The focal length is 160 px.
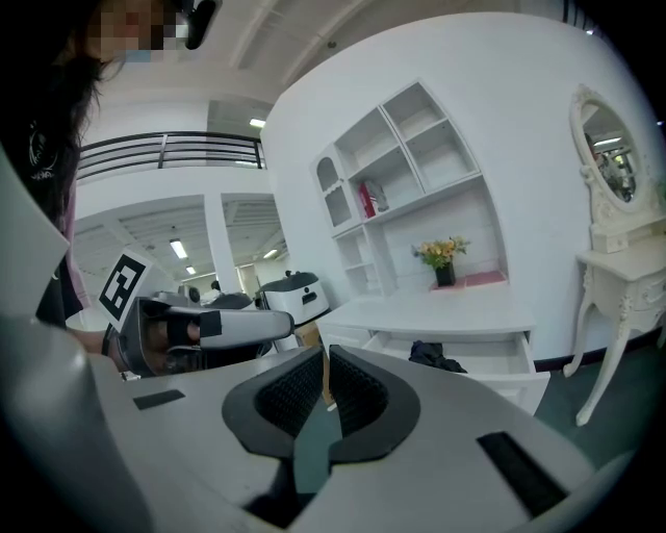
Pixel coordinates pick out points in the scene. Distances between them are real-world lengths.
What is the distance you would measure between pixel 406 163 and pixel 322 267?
4.063ft

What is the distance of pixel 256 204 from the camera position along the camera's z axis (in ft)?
7.791

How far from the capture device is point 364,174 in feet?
3.115

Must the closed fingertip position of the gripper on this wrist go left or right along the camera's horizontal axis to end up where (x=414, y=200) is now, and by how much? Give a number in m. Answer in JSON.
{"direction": "right", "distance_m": 0.437}

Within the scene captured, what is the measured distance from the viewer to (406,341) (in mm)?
641

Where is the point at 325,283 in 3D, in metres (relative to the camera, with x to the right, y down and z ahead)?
(-0.083, 0.188, 1.743)

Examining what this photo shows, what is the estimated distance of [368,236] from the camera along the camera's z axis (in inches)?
39.15

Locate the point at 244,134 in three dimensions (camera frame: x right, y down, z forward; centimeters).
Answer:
(-153.9, -230.0, 204.2)

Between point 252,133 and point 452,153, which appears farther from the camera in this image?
point 252,133

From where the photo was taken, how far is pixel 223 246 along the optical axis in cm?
163.0

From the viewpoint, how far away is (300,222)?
1.817 meters

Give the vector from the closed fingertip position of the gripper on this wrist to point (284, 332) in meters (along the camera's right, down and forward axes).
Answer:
(-0.035, 0.004, 0.022)

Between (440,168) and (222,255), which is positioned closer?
(440,168)

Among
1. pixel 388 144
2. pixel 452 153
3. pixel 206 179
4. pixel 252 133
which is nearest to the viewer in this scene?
pixel 452 153

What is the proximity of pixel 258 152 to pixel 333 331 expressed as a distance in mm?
3004

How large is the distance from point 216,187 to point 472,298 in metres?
2.606

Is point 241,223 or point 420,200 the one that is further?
point 241,223

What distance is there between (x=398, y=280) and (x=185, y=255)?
440.0cm

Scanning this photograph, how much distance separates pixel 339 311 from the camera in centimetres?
100.2

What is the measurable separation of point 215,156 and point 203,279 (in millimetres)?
3421

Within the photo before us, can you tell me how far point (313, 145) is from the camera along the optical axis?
1.392m

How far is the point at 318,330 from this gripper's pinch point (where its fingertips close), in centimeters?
100.4

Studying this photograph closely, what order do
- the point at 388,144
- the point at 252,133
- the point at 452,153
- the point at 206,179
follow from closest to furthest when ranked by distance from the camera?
1. the point at 452,153
2. the point at 388,144
3. the point at 206,179
4. the point at 252,133

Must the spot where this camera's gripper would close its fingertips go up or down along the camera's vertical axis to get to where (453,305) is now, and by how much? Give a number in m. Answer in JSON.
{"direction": "down", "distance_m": 0.111}

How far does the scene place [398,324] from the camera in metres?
0.597

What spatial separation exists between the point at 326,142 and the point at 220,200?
56.77 inches

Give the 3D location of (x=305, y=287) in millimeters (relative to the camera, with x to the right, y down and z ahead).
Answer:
(-240, 185, 1368)
